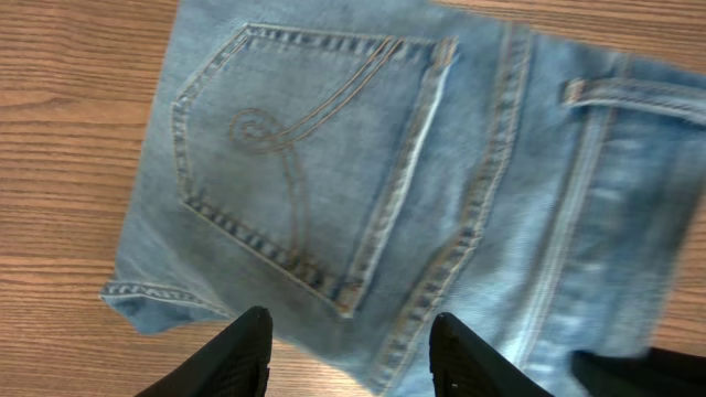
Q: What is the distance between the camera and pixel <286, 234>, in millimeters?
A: 265
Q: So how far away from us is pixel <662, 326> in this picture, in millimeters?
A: 318
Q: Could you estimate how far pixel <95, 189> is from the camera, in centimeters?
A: 26.7
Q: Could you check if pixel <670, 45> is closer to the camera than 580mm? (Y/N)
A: Y
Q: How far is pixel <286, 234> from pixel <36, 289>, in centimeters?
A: 20.5
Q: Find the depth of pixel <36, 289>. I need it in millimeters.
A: 278
